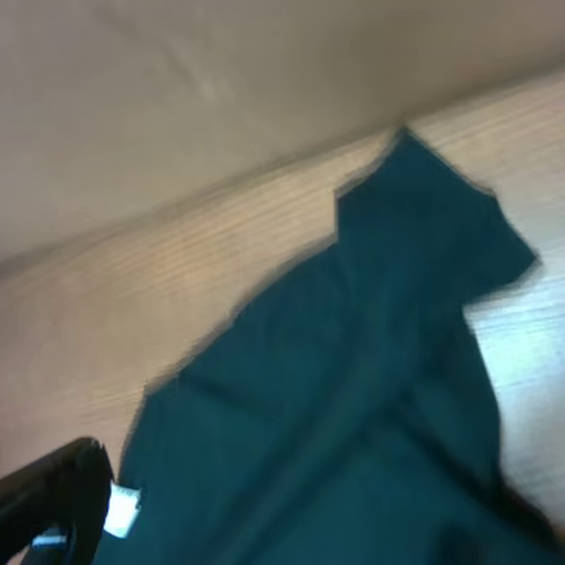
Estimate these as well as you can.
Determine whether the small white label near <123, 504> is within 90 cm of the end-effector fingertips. yes
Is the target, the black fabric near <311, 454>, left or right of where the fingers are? left
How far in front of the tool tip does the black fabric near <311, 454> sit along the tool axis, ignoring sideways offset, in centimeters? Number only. 21.1
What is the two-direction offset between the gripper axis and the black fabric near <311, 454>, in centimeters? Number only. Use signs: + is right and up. -2.7, -19.7
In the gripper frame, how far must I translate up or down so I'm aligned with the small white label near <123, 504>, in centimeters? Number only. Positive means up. -26.6
